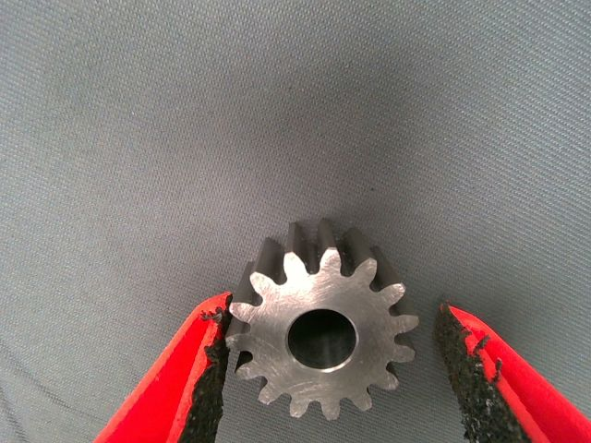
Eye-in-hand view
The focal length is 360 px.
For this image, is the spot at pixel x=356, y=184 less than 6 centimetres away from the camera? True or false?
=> False.
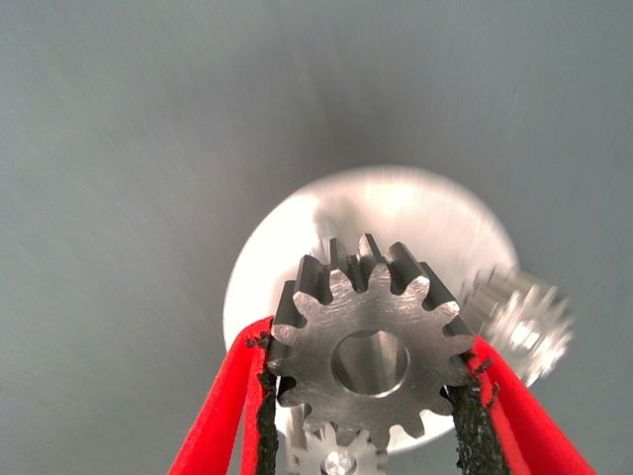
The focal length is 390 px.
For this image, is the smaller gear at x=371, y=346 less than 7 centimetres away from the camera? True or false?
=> False.
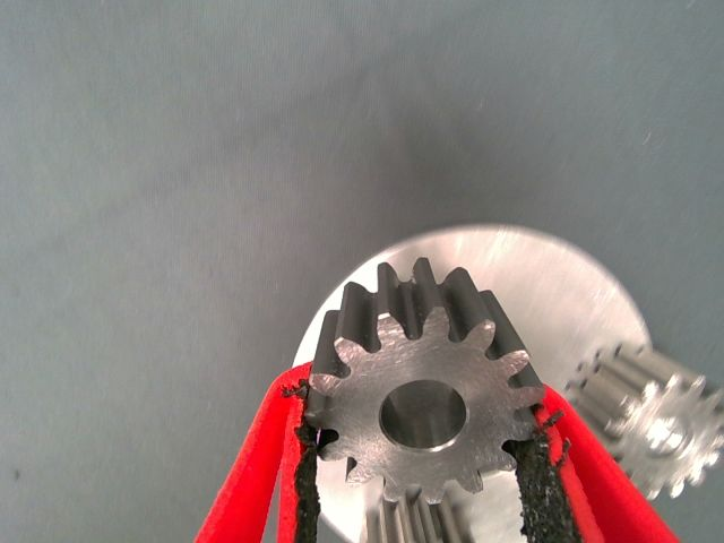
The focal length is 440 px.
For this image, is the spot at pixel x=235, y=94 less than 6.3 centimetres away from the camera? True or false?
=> False.
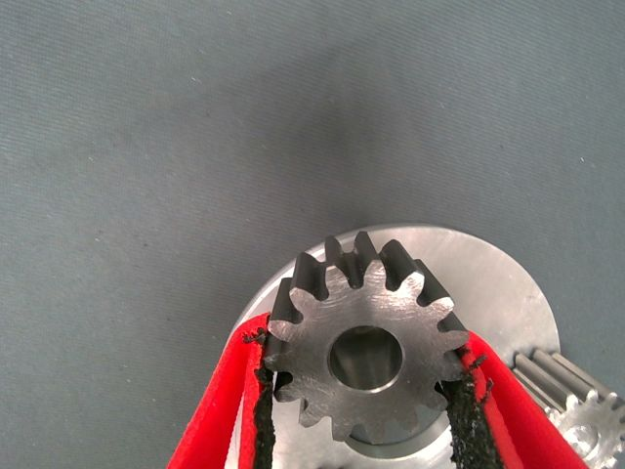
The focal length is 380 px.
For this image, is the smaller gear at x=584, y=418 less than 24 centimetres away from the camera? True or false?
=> True.
